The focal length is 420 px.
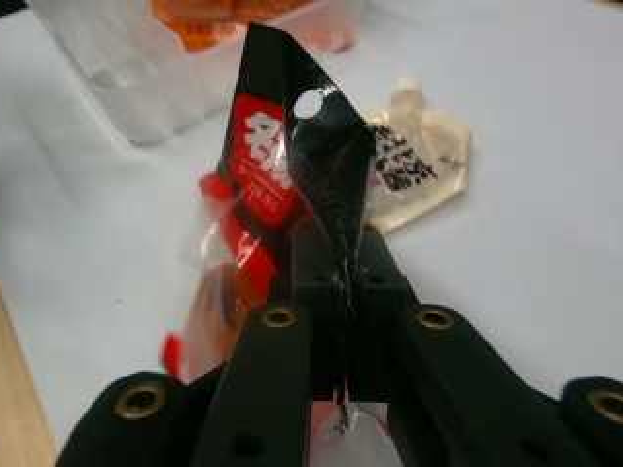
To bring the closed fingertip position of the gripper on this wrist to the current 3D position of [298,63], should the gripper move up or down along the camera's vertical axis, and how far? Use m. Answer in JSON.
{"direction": "up", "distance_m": 0.051}

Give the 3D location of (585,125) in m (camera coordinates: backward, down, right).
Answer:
(-0.281, -0.070, 0.176)

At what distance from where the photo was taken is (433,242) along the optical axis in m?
0.23

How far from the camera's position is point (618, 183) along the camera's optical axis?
250mm

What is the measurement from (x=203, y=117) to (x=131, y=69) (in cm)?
10.3

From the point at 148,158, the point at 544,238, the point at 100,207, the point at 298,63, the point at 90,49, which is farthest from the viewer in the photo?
the point at 90,49

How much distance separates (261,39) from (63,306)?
0.609 ft

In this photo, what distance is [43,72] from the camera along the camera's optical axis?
14.23 inches

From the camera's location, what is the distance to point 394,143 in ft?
0.86

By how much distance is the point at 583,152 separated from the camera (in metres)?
0.27

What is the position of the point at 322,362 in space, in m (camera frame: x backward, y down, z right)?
(-0.080, 0.025, 0.002)

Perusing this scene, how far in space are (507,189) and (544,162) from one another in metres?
0.03

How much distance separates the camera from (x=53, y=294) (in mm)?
223

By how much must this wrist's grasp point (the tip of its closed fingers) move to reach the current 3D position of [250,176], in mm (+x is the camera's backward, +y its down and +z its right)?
(-11, -25, -21)

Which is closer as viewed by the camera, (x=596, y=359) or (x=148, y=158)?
(x=596, y=359)

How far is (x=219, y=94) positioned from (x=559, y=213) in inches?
8.97

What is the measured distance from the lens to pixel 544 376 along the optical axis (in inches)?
7.33

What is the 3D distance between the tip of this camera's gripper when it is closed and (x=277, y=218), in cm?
1.8

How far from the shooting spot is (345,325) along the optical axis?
3.22 inches

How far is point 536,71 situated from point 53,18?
1.201ft

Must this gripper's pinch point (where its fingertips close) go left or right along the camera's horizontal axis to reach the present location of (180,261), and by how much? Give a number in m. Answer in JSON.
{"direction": "left", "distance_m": 0.076}

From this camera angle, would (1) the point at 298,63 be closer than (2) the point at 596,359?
Yes

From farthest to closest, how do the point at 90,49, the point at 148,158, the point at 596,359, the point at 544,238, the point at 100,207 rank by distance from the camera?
the point at 90,49, the point at 148,158, the point at 100,207, the point at 544,238, the point at 596,359

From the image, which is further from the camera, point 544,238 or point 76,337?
point 544,238

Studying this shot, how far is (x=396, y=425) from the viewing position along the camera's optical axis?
7.8 cm

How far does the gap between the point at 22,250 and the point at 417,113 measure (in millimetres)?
258

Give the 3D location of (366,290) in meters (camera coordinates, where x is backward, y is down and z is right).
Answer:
(-0.079, 0.011, 0.010)
